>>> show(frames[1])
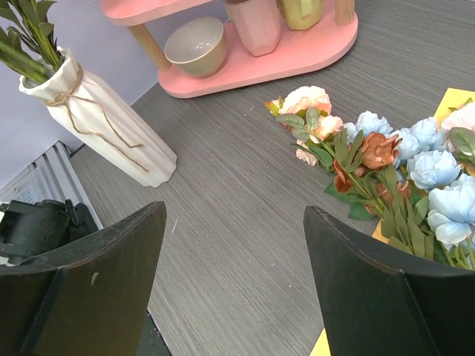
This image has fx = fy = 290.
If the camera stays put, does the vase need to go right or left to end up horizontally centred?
right

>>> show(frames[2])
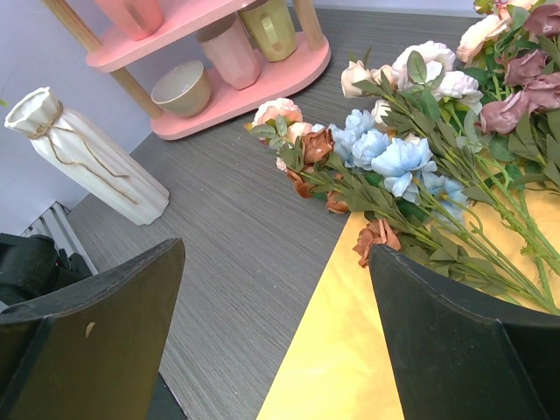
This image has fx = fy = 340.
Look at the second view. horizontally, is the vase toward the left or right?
left

